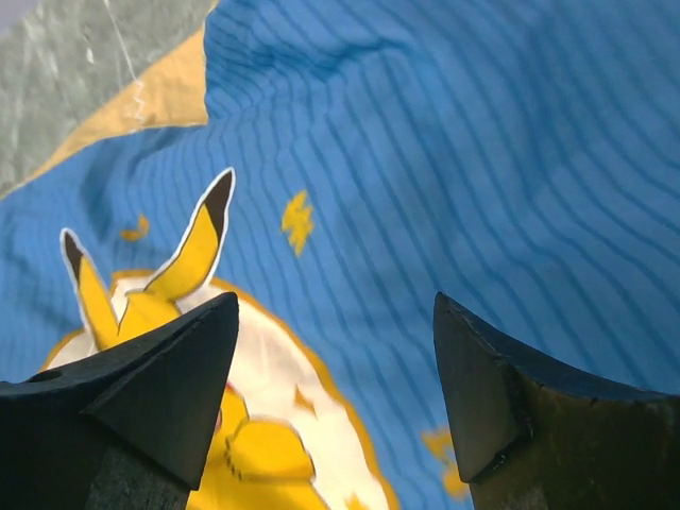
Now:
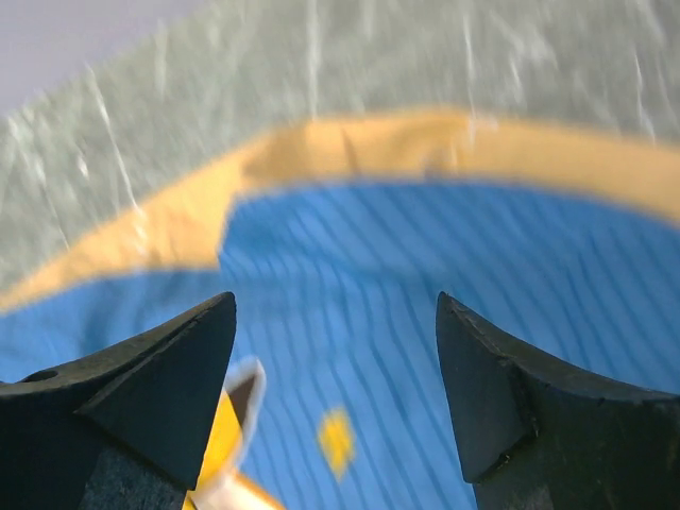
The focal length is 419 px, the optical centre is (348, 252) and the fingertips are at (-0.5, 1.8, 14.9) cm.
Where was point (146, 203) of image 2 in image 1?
[143, 74]
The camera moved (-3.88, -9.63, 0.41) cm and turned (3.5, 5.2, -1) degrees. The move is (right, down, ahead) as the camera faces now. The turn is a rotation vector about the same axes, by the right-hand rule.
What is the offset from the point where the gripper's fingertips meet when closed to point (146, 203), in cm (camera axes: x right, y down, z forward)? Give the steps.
Match in image 1: (143, 74)
Lens distortion: small
Without the rotation = (143, 74) rotated by (-3.5, -5.2, 1) degrees = (102, 92)
Disparity in y = 92 - 203 = -111 px
Pixels from centre = 92 - 252 = -160 px
Depth = (focal length * move down - pixels from centre * move ahead) / disparity = (419 * (-9.63) - (-160) * 0.41) / (-111) = (-4034.97 - (-65.6)) / (-111) = -3969.37 / (-111) = 35.8 cm
Right of the camera ~ -17.4 cm
Down from the camera ~ -4.2 cm
From the fingertips = (right, down, depth) - fingertips = (-17.4, -4.2, 35.8) - (-0.5, 1.8, 14.9) = (-16.9, -6.0, 20.9) cm
Between the fingers? no
